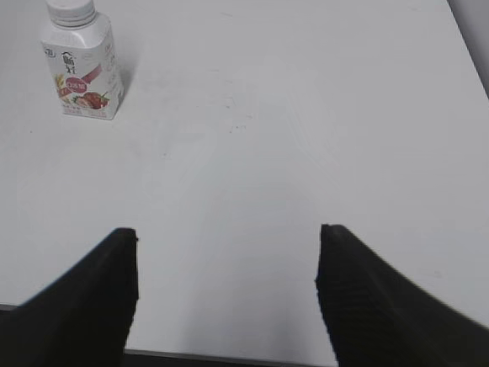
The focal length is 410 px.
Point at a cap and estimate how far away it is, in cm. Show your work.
Position in the image: (69, 3)
Edge pixels: (48, 11), (93, 0)
Size in pixels = √((93 - 48)² + (11 - 0)²) = 46 px
Actual size ≈ 4.0 cm
Distance = focal length × actual size / size in pixels = 410 × 4.0 / 46 = 35.7 cm
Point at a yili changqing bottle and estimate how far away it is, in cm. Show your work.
Position in the image: (83, 65)
Edge pixels: (46, 60), (114, 47)
Size in pixels = √((114 - 46)² + (60 - 47)²) = 69 px
Actual size ≈ 6.3 cm
Distance = focal length × actual size / size in pixels = 410 × 6.3 / 69 = 37.4 cm
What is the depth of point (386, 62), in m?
0.550
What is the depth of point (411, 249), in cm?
39.2
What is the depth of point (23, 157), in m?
0.422
